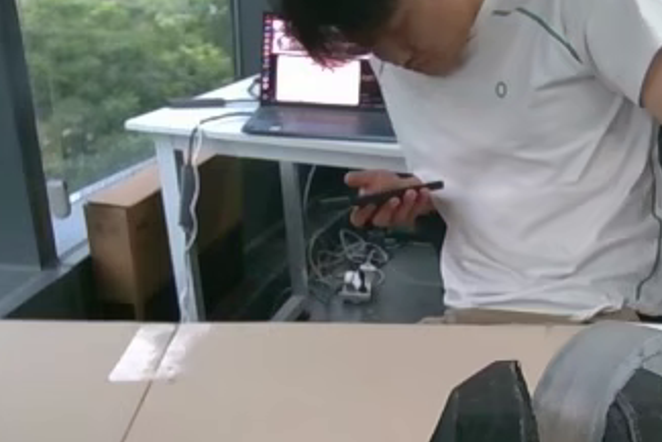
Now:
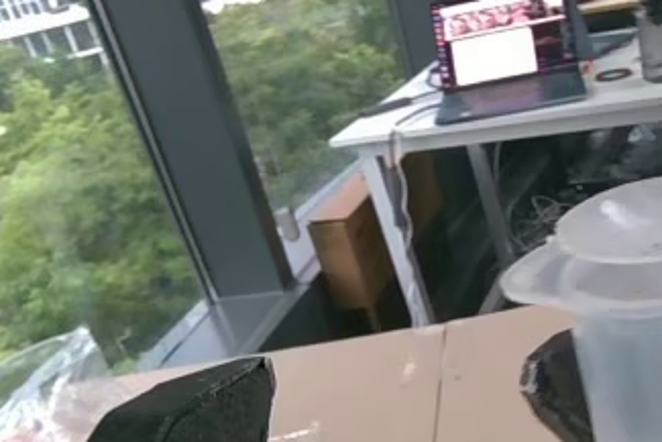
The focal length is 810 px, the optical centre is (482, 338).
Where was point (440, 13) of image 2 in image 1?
[272, 24]
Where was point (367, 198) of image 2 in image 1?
[157, 191]
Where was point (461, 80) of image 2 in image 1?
[280, 95]
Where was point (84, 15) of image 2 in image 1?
out of view
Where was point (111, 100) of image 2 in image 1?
out of view
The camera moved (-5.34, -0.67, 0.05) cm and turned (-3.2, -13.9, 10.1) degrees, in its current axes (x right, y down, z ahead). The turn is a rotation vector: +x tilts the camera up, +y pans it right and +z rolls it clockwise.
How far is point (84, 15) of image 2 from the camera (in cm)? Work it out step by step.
In image 1: out of view, so can't triangulate
Depth ≈ 134.2 cm
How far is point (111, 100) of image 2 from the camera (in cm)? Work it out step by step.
In image 1: out of view, so can't triangulate
Depth ≈ 138.6 cm
